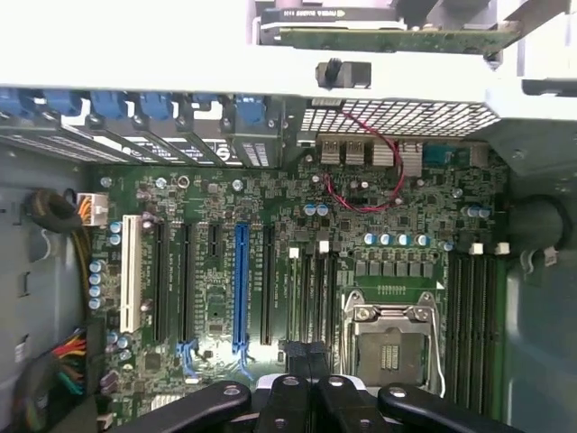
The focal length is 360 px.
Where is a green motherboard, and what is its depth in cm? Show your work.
Position in the image: (267, 229)
Edges: (101, 287), (503, 279)
Apparent size = √((503 − 101)² + (287 − 279)²) = 402 px
Physical size ≈ 31.5 cm
Distance from the camera = focal length × physical size / apparent size = 360 × 31.5 / 402 = 28.2 cm
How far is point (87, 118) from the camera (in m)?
0.164
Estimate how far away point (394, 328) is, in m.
0.274
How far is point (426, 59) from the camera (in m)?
0.125
